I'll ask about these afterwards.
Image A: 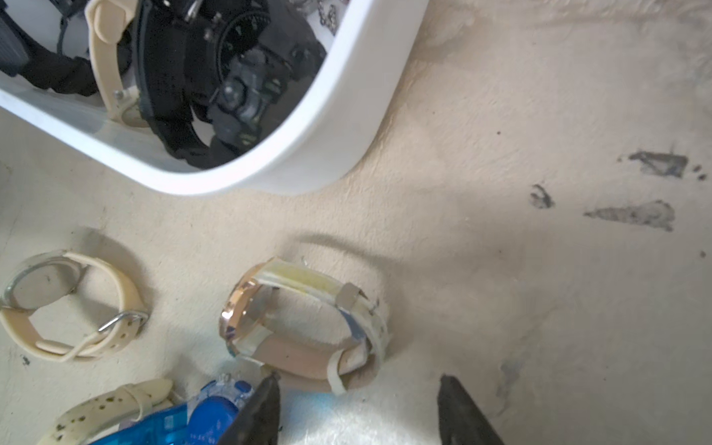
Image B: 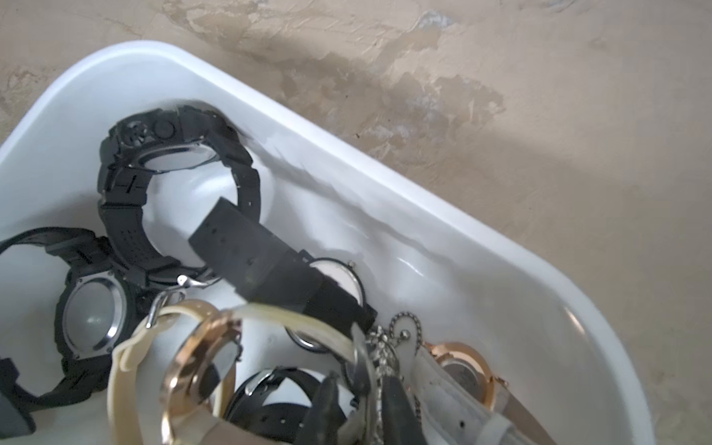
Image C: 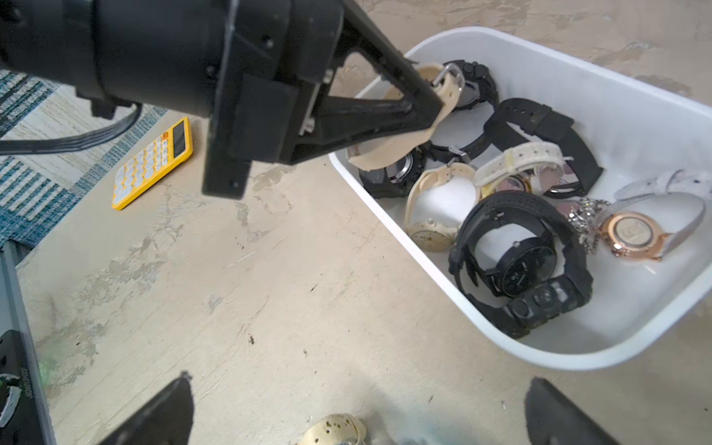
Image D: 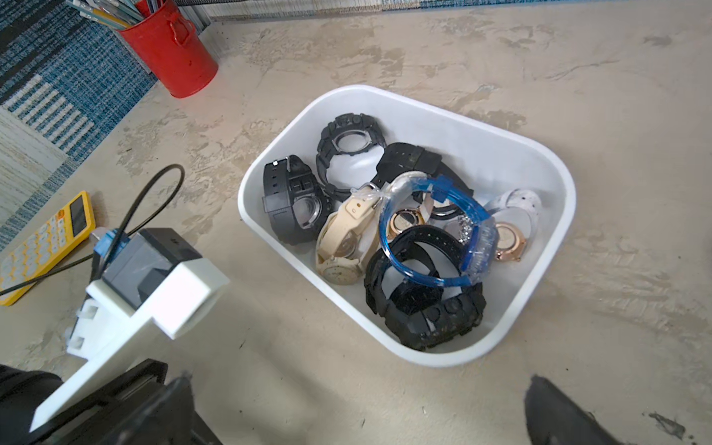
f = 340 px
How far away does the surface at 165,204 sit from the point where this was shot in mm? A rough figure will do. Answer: roughly 437mm
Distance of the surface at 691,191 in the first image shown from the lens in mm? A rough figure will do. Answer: roughly 110mm
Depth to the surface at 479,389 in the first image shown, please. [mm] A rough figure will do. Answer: roughly 125mm
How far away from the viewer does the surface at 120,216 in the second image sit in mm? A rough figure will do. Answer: roughly 175mm
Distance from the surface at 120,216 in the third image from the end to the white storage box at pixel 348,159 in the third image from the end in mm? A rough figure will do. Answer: roughly 133mm
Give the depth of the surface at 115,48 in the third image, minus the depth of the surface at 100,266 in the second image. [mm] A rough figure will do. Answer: -71mm
